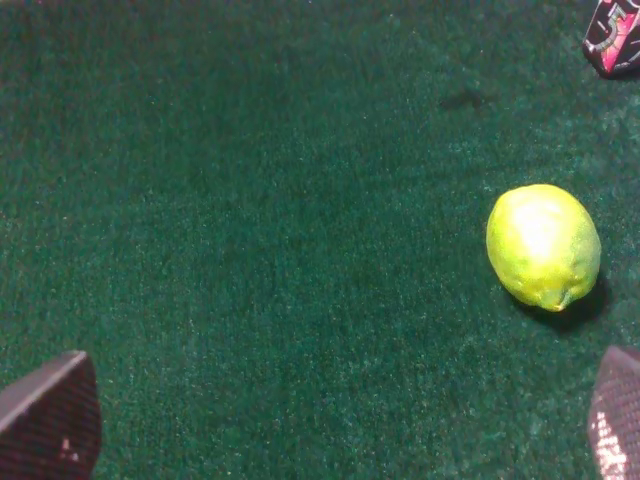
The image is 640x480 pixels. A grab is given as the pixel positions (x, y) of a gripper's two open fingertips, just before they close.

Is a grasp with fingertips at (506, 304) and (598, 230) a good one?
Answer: Yes

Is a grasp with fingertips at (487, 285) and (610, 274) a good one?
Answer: Yes

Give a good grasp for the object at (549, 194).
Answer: [[474, 257], [602, 250]]

